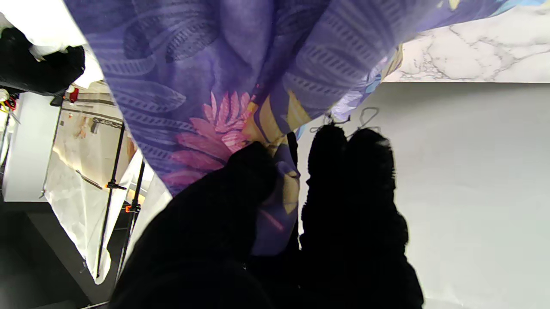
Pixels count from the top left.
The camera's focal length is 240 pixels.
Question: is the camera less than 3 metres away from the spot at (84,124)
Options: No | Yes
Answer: Yes

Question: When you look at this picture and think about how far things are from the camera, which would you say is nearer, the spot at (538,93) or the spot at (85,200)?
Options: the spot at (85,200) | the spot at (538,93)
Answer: the spot at (538,93)

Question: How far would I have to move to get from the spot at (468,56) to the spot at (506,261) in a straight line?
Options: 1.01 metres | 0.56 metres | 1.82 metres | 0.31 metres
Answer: 0.31 metres

